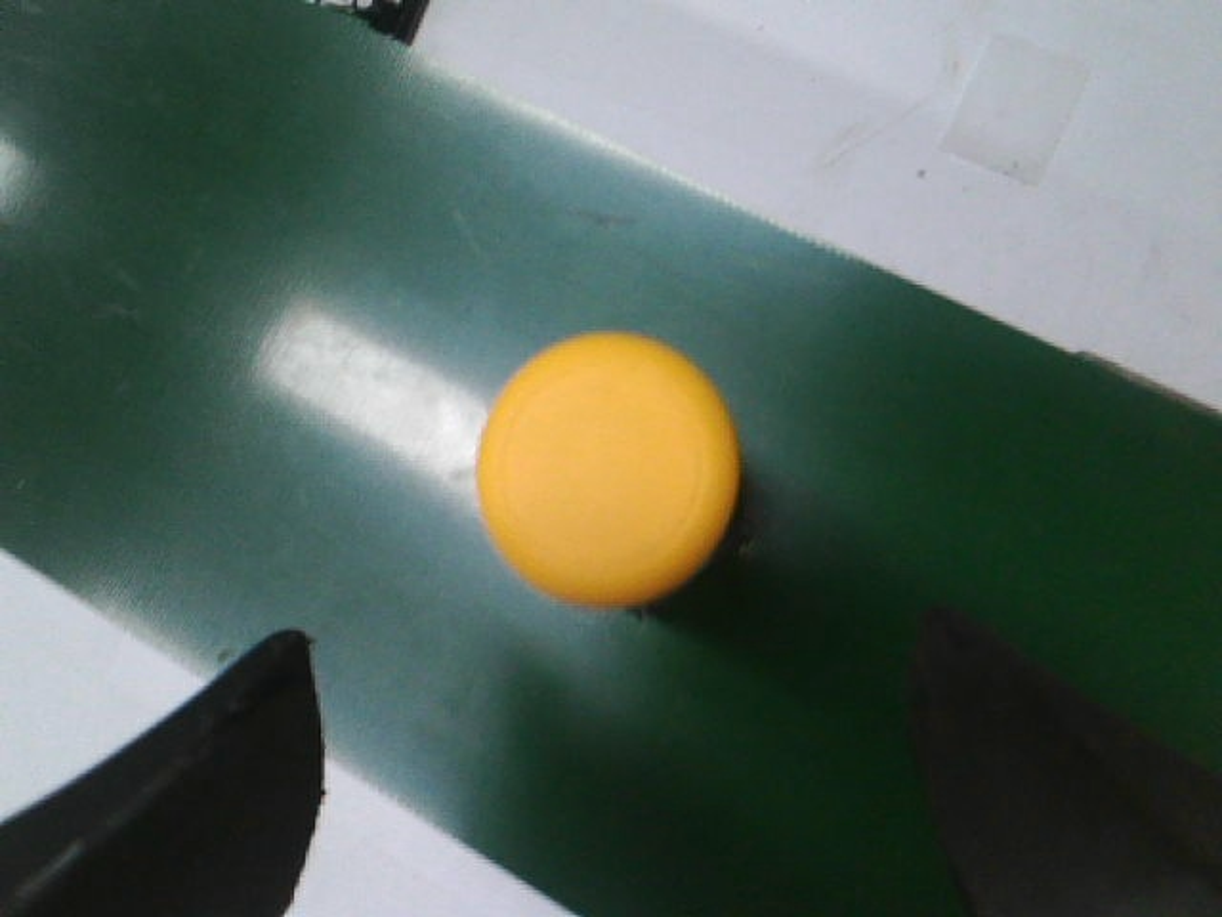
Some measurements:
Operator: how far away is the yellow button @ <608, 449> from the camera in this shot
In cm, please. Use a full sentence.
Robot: By my estimate, the yellow button @ <608, 449> is 13.1cm from the camera.
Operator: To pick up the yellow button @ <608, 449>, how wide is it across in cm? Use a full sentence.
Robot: Side to side, the width of the yellow button @ <608, 449> is about 3.7cm.
